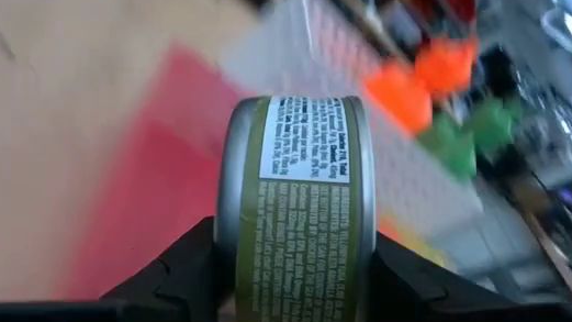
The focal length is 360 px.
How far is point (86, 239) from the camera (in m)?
0.205
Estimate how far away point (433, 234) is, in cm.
37.6
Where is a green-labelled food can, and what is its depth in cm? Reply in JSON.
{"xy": [296, 210], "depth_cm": 7.9}
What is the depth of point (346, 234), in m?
0.078
